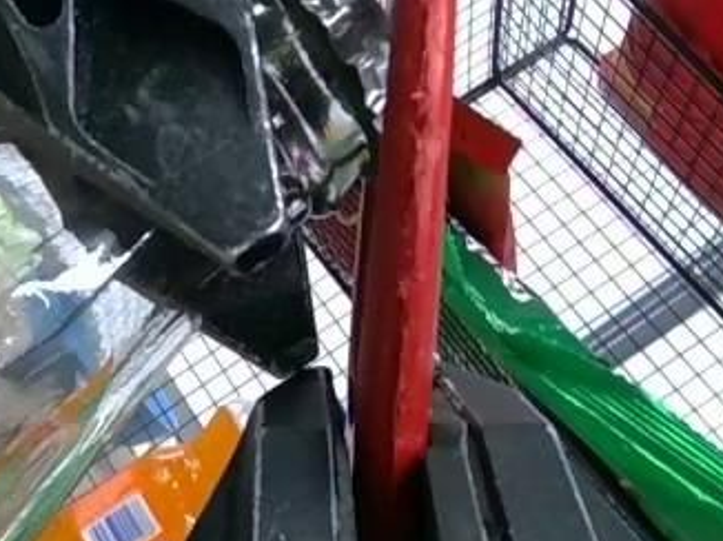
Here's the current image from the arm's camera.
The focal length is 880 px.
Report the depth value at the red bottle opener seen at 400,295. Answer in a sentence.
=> The estimated depth of the red bottle opener seen at 400,295 from the camera is 7.0 cm.
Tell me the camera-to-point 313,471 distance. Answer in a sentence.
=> Looking through the camera, point 313,471 is about 7.2 cm away.
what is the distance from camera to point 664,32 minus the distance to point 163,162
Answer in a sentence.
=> The depth gap between point 163,162 and the farther point 664,32 is 34.3 cm.
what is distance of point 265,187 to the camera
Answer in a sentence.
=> The distance between the lens and point 265,187 is 6.8 cm.
